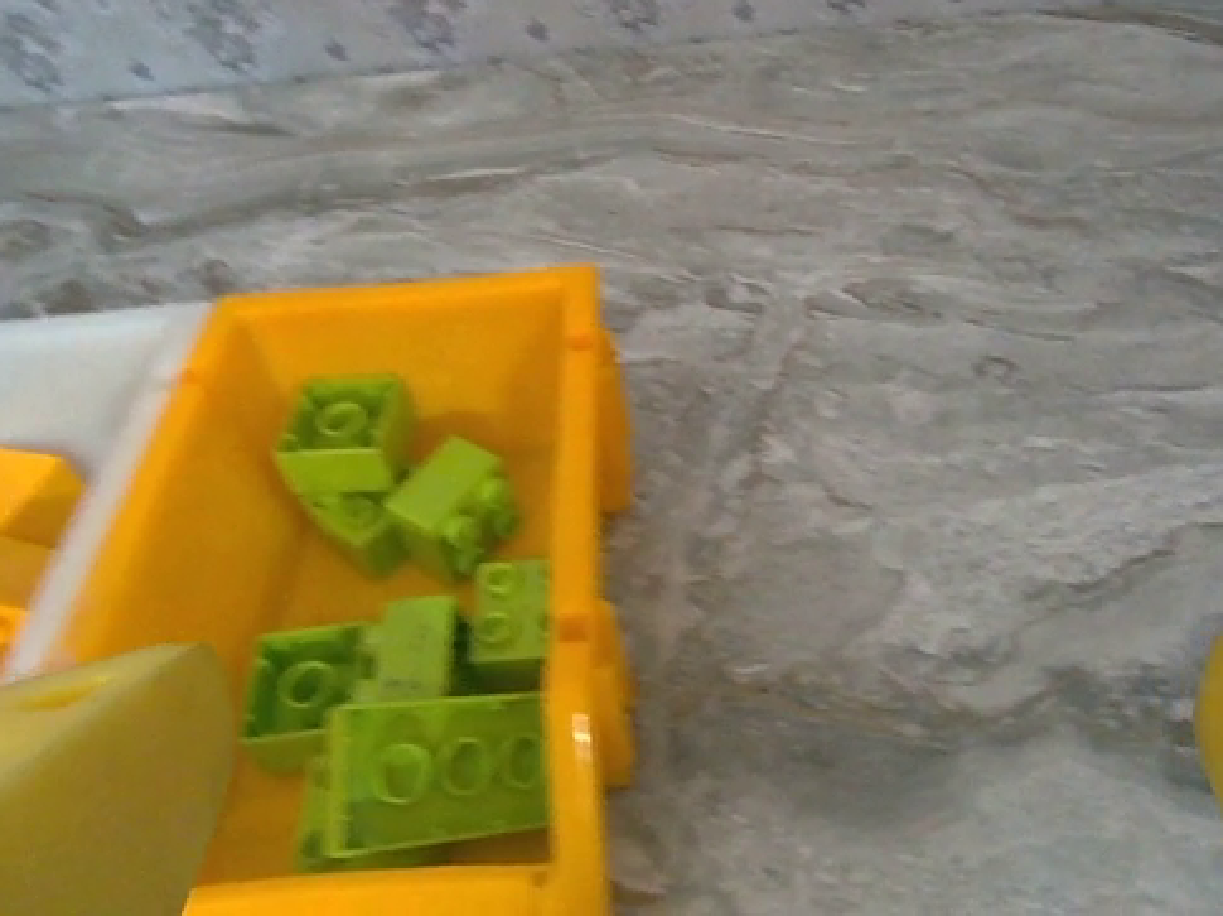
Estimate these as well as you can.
After a top-bottom mirror of this image, would the green legos sit in the left or right half?
=> Left
In a 1x2 grid whose cells are indexed by decreasing x, which cell contains the green legos, column 0 or column 1?
=> Column 1
